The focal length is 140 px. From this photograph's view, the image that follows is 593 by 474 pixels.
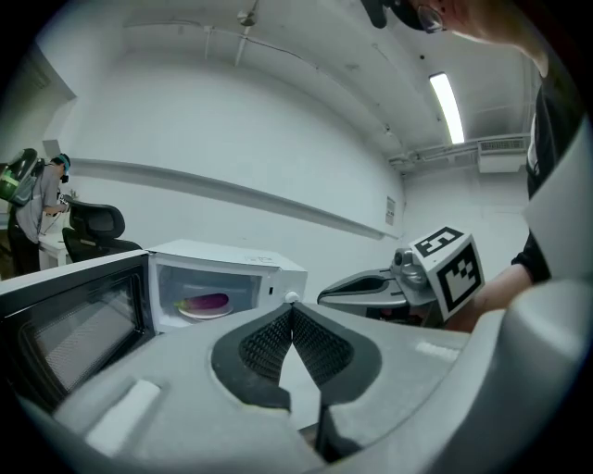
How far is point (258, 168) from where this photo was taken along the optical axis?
1.316 m

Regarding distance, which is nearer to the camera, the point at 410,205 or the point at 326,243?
the point at 326,243

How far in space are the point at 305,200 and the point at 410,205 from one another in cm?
312.6

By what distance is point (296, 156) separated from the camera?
1499 mm

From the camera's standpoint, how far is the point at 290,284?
0.373 metres

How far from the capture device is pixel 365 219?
2185 mm

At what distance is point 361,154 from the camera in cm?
208.5

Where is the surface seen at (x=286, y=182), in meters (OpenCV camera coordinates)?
(-0.087, -0.573, 1.472)

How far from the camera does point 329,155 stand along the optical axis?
5.687ft

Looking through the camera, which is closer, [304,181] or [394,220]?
[304,181]

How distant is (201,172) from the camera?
107.2 cm

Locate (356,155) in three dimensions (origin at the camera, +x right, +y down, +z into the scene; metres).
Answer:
(1.011, -1.322, 2.012)

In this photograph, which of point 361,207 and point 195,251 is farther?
point 361,207

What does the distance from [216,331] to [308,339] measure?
0.057 metres

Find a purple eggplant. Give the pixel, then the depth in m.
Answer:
(208, 303), 0.384 m

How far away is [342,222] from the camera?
204.1cm

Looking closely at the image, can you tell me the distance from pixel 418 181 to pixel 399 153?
1065 mm

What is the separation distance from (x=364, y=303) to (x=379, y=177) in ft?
9.852
